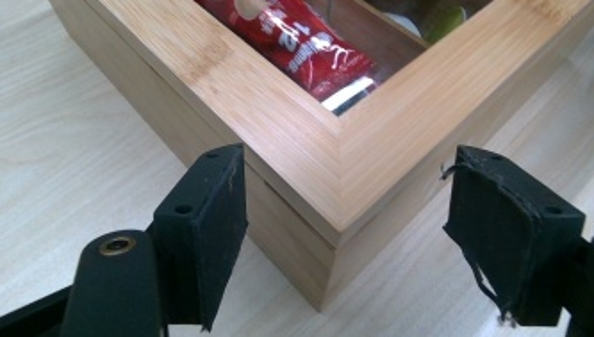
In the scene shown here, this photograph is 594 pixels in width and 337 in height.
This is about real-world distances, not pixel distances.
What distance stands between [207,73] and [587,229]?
188 millimetres

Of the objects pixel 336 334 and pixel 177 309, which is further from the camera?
pixel 336 334

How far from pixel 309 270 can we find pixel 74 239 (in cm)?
11.4

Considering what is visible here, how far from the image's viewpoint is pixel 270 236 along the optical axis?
0.144 metres

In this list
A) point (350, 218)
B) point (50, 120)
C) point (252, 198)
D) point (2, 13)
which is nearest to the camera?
point (350, 218)

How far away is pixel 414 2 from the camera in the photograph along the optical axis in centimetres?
17.7

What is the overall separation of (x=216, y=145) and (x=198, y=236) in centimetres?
4.5

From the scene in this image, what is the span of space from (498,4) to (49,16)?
0.269m

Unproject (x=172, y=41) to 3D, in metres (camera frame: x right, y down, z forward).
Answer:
(-0.038, -0.039, 0.120)

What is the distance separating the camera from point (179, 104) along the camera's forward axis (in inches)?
4.95

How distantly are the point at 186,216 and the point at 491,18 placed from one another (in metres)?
0.119

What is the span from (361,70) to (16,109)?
0.634 ft

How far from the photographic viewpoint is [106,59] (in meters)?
0.194

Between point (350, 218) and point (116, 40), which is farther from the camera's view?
point (116, 40)

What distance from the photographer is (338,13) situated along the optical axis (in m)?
0.158

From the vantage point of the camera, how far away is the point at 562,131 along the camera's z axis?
21.0 cm

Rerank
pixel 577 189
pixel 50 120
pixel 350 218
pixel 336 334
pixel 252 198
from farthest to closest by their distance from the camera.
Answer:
1. pixel 50 120
2. pixel 577 189
3. pixel 336 334
4. pixel 252 198
5. pixel 350 218

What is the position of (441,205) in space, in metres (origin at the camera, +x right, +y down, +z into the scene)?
(0.071, 0.018, 0.186)

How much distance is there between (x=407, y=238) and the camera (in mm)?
178

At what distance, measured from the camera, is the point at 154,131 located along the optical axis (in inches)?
8.23

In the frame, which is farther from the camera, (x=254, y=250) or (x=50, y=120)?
(x=50, y=120)

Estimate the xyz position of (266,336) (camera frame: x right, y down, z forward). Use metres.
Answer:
(-0.012, 0.067, 0.157)

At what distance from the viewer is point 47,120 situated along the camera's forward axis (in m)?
0.213
